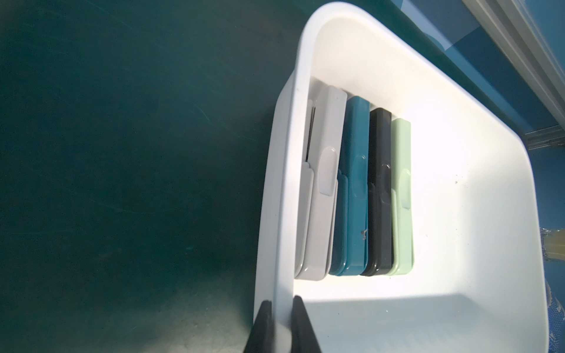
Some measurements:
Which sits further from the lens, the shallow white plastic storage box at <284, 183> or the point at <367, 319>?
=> the point at <367, 319>
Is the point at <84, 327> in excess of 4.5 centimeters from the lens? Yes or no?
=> yes
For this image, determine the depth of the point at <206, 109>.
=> 14.9 centimeters
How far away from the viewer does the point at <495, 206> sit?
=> 25.5 centimeters
